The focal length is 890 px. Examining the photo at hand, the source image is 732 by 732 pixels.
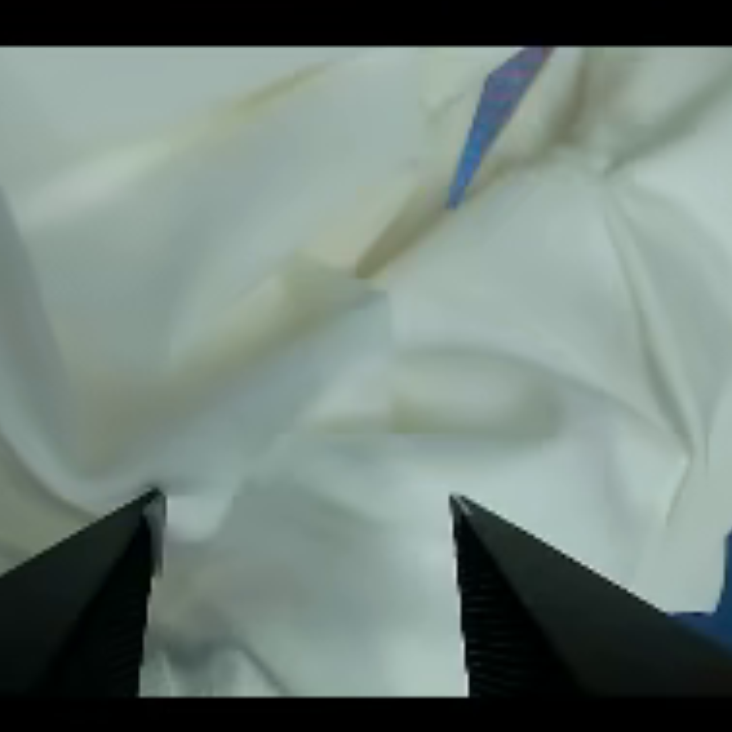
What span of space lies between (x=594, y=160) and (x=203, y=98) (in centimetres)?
11.9

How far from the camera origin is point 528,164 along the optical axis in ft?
0.926

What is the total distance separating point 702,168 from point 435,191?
7.9 centimetres

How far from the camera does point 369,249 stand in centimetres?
28.2

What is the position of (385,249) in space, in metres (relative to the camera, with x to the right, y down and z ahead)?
(0.006, -0.036, 0.281)

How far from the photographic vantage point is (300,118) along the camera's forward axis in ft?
0.861

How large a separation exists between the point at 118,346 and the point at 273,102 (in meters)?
0.084

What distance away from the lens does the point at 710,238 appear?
28.4 centimetres

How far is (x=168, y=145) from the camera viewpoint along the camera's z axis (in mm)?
255

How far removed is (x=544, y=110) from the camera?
285 mm

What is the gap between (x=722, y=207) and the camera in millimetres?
283

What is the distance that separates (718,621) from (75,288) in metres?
0.257

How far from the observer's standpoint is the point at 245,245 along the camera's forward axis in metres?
0.264

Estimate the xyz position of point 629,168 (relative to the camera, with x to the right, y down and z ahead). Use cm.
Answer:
(7.9, -5.9, 27.8)

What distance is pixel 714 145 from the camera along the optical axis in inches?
11.02

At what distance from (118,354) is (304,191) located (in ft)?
0.241

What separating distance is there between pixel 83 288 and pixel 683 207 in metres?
0.181

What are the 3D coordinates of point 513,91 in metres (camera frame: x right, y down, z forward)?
(0.045, -0.084, 0.283)
